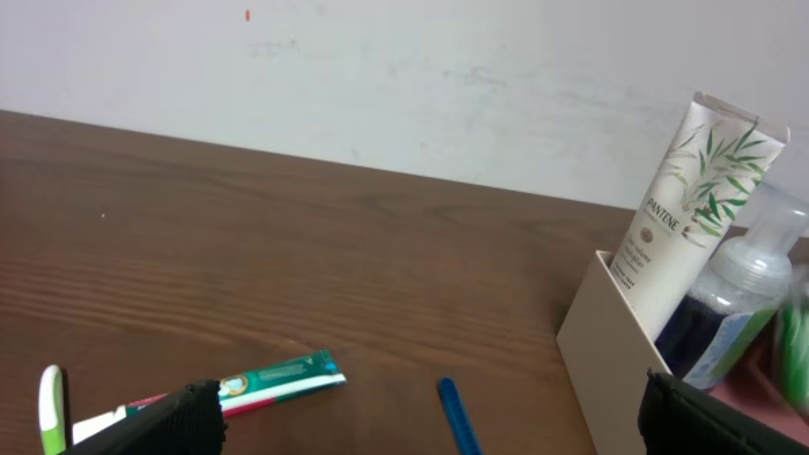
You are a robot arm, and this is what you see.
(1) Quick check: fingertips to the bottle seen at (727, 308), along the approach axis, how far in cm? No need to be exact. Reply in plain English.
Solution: Along where the gripper points, the separation between its tips and the bottle seen at (727, 308) is 16 cm.
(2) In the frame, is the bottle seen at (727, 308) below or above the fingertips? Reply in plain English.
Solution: In the frame, the bottle seen at (727, 308) is above the fingertips.
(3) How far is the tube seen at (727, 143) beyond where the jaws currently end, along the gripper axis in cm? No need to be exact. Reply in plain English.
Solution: The forward offset of the tube seen at (727, 143) from the gripper's fingertips along the gripper's axis is 17 cm.
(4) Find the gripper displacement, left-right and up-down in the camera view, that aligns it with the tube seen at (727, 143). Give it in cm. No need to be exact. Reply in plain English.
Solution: Aiming the tool tip at the tube seen at (727, 143) without moving forward requires 16 cm to the right and 2 cm up.
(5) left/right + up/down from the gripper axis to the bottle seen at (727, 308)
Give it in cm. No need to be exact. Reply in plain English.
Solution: Aligning the claw with the bottle seen at (727, 308) in the end effector's frame takes 19 cm to the right and 9 cm down.
